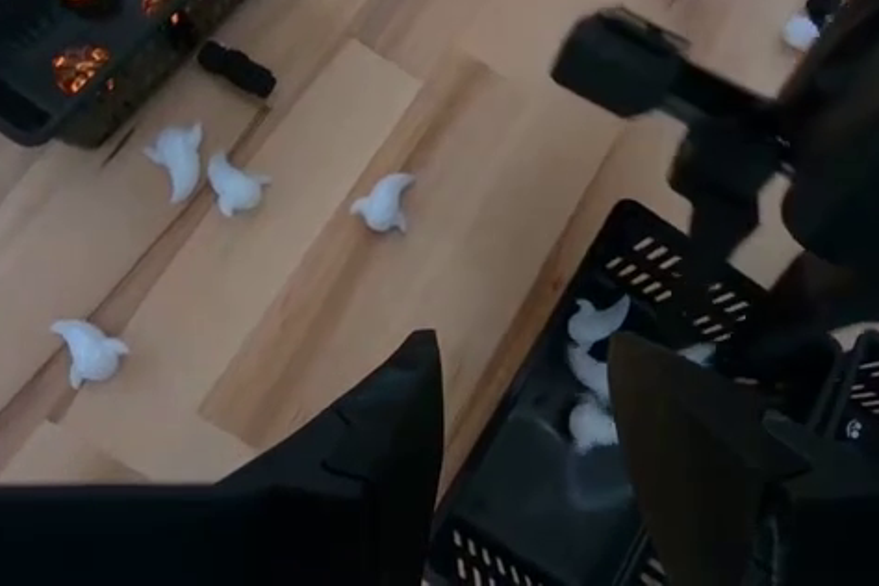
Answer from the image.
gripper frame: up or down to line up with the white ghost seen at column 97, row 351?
down
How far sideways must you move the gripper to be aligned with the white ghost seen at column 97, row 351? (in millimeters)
159 millimeters left
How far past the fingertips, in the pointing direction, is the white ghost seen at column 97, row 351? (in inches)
4.2 inches
